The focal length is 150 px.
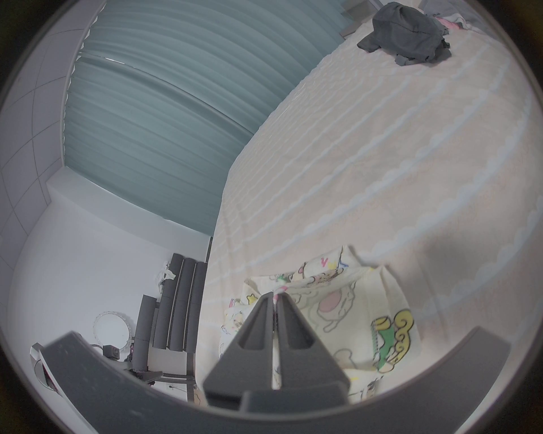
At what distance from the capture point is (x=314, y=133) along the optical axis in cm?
35.7

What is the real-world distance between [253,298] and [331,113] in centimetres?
47.9

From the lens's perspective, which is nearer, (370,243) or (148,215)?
(370,243)

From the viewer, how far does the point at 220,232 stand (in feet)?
2.20

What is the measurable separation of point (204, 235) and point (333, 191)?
7.728ft

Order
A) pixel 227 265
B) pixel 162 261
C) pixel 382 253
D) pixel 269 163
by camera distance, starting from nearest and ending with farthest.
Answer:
1. pixel 382 253
2. pixel 227 265
3. pixel 269 163
4. pixel 162 261

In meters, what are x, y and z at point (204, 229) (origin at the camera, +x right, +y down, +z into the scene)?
(-1.063, 0.188, 2.190)

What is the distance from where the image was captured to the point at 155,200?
164.4 centimetres

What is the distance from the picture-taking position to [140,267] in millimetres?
1388

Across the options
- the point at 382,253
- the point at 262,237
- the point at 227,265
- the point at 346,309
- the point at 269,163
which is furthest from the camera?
the point at 269,163

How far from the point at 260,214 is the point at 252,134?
47.29 inches

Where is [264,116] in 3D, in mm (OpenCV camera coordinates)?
(-62, -927, 1193)

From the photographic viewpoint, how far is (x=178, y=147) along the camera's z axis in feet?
4.19

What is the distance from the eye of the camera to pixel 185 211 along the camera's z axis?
1883 mm

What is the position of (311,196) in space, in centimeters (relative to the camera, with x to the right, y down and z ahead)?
(7.6, -3.9, 27.0)

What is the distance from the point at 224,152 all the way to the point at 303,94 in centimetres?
104.7

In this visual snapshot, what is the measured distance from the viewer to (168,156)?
1322 millimetres

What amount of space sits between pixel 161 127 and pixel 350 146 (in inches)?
65.91

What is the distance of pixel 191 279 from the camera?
5.577 feet

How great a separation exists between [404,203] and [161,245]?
2.28 m

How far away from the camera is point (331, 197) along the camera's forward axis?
0.23 metres

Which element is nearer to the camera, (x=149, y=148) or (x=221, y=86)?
(x=221, y=86)

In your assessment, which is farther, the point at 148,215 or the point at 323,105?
the point at 148,215
